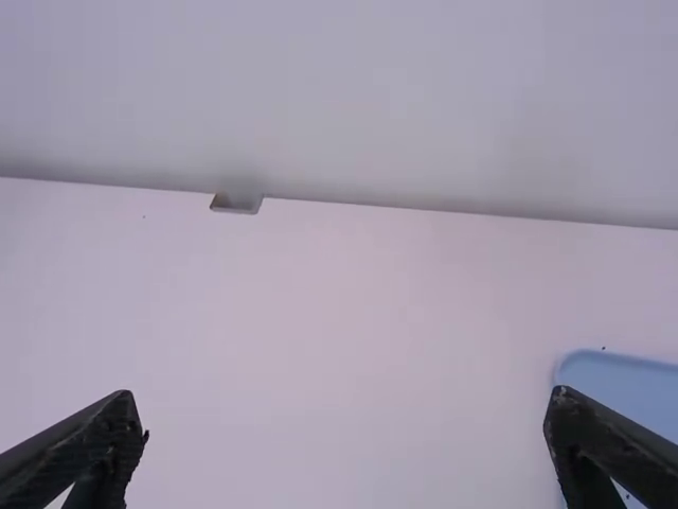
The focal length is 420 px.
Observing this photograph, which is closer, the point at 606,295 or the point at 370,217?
the point at 606,295

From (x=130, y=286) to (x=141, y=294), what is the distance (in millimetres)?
18

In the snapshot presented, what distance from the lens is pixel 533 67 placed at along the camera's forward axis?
37.9 cm

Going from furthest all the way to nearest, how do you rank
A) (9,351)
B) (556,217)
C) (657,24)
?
(556,217)
(9,351)
(657,24)

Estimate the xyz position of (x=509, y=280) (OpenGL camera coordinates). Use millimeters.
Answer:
(178, -22, -437)

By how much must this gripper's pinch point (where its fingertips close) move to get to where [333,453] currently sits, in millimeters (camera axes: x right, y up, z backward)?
(-7, -125, -246)

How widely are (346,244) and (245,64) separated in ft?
0.716

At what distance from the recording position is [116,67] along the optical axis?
0.449 meters

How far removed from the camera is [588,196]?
0.480m

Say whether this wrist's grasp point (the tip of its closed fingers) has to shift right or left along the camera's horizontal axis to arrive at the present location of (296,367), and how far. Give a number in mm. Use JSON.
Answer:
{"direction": "left", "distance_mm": 42}

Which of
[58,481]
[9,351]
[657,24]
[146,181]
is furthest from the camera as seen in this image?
[146,181]

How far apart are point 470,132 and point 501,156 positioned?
0.158ft

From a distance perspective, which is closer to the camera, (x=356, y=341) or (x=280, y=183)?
(x=356, y=341)

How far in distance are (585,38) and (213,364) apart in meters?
0.440

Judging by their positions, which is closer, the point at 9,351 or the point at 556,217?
the point at 9,351

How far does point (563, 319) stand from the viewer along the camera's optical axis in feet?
1.329

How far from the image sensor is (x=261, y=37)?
0.399 meters

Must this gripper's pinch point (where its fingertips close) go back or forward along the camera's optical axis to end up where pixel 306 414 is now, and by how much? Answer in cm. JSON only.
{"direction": "forward", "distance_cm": 26.7}

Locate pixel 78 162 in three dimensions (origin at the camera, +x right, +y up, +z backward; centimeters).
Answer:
(-36.4, 13.4, -57.3)

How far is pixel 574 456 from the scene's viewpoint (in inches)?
3.25

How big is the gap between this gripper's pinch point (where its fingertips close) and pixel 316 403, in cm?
28.8

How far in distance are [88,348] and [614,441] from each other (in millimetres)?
457

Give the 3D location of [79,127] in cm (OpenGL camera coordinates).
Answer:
(-33.1, 16.7, -52.3)

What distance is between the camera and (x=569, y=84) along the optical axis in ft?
1.264

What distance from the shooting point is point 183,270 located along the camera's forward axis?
1.530 feet

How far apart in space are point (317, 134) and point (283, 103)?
0.165 feet

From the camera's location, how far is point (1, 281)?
1.540 ft
